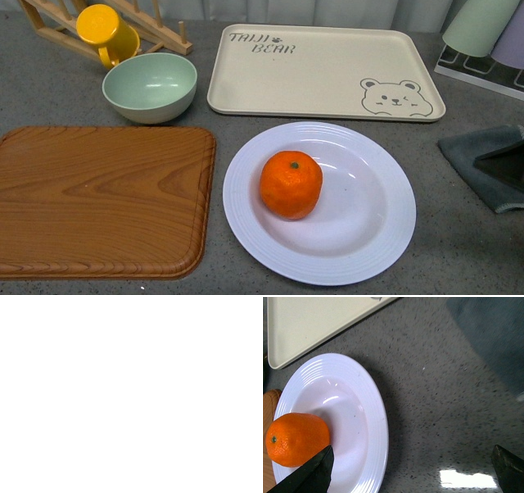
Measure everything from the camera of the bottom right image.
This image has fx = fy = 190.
How much further along its pointing direction must the tool tip go to reach the level of the orange at pixel (297, 439)?
Options: 5 cm | 3 cm | 10 cm | 18 cm
Answer:
10 cm
How much farther forward along the gripper's pointing direction is the plate at pixel (378, 434) than the fingertips?
Options: 14 cm | 8 cm
Answer:
8 cm
What's the horizontal offset of the plate at pixel (378, 434) from the tool tip in this view?
Options: 2 cm to the right | 2 cm to the left
Answer:
2 cm to the left
Operator question: is the orange at pixel (297, 439) on the right of the gripper?
Options: Yes | No
Answer:
No
